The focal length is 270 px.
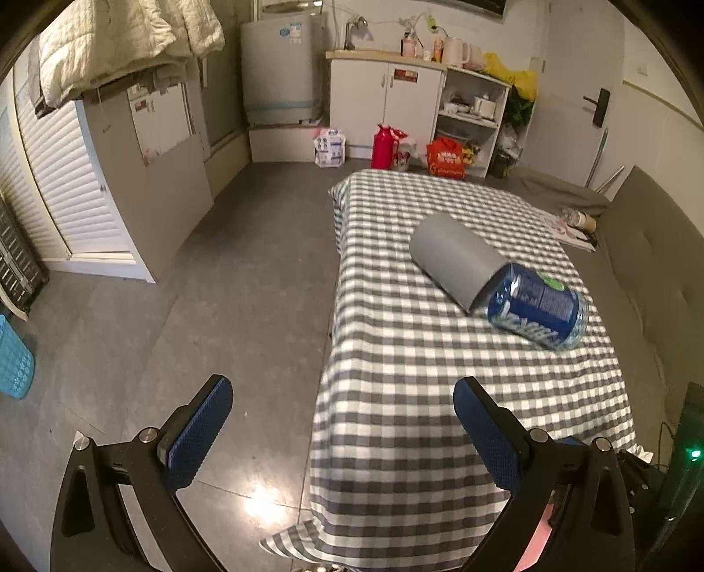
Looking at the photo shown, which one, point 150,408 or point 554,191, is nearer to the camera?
point 150,408

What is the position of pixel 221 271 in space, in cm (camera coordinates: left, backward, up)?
(47.9, -100.0, 11.7)

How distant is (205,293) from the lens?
92.6 centimetres

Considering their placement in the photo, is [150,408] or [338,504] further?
[150,408]

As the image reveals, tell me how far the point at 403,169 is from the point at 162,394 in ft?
5.59

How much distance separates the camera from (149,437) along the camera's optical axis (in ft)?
0.20

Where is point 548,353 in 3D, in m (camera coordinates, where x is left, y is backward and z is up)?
(-0.235, -0.239, -0.061)

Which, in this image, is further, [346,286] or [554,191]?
[554,191]

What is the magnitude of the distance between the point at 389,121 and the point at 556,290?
1734 mm

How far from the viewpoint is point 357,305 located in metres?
0.27

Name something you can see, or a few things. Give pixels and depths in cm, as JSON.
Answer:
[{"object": "grey floor", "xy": [198, 286], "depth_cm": 94.4}]

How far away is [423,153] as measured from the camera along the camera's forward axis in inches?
64.06

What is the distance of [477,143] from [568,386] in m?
2.08

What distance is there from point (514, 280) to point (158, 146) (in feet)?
4.01

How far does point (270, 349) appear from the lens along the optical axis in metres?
0.80

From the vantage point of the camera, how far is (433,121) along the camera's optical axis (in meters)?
1.43

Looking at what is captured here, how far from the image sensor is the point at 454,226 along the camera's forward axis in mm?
260

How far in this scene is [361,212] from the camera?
38.0 cm
